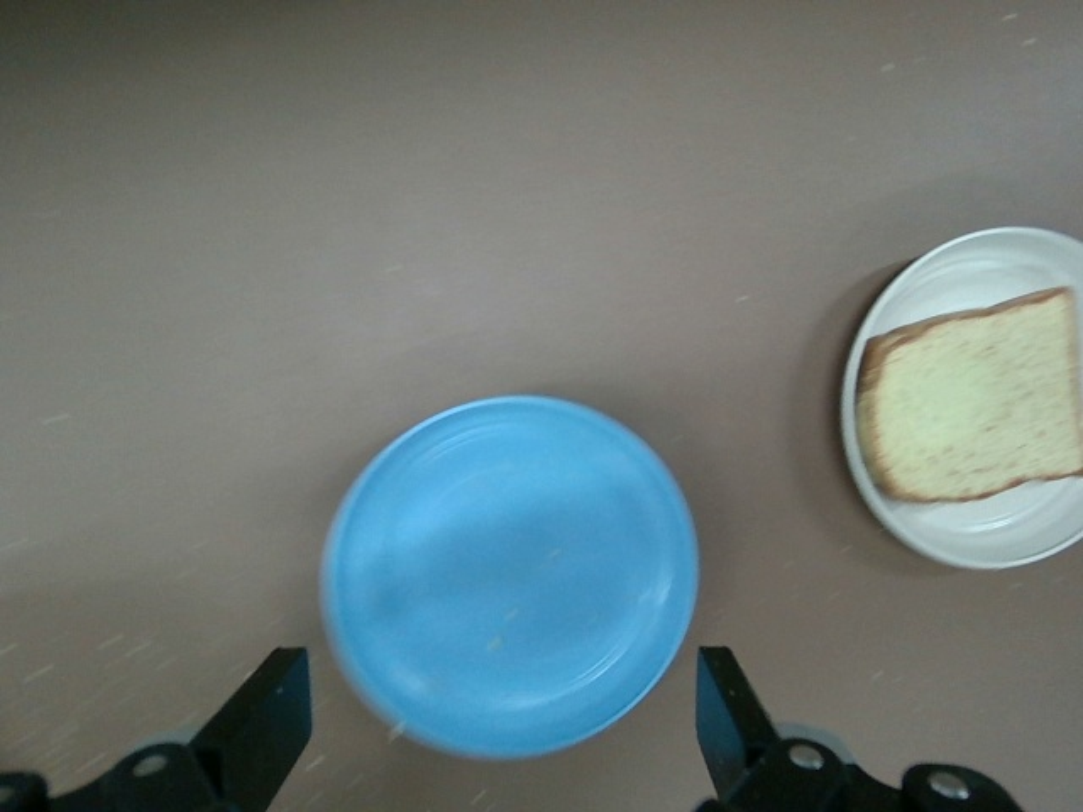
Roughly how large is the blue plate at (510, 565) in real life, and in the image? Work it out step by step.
Physical span ≈ 20.5 cm
Edges: (343, 672), (675, 482)
Apparent span = √((675 - 343)² + (672 - 482)²) = 383 px
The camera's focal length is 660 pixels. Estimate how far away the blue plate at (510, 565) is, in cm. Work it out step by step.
Depth = focal length × physical span / apparent span = 660 × 20.5 / 383 = 35.3 cm
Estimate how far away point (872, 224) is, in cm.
39.0
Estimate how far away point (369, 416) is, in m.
0.363
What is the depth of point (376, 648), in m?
0.356
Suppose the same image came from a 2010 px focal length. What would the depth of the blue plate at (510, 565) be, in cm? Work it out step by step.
Depth = focal length × physical span / apparent span = 2010 × 20.5 / 383 = 107.6 cm
